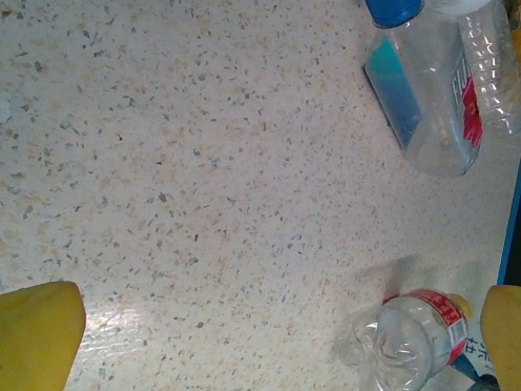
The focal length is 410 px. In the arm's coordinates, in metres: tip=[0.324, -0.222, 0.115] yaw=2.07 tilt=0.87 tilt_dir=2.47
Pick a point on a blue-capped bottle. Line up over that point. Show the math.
Blue-capped bottle: pixel (416, 67)
Going straight down, the gripper lands at: (93, 211)
Error right in the picture: about 0.182 m
Error up in the picture: about 0.059 m
Picture right, in the arm's axes = (cos(yaw), sin(yaw)) = (cos(2.07), sin(2.07)) = (-0.479, 0.878)
Picture up, in the arm's axes = (-sin(yaw), cos(yaw)) = (-0.878, -0.479)
Move = error right * picture right + error up * picture up = 0.182 * (-0.479, 0.878) + 0.059 * (-0.878, -0.479) = (-0.139, 0.132) m
New position = tip + move = (0.324, -0.222) + (-0.139, 0.132) = (0.185, -0.090) m
Length of the move = sqrt((-0.139)^2 + 0.132^2) = 0.192 m
Already lined up (within 0.02 m)? 0.192 >= 0.02, so no
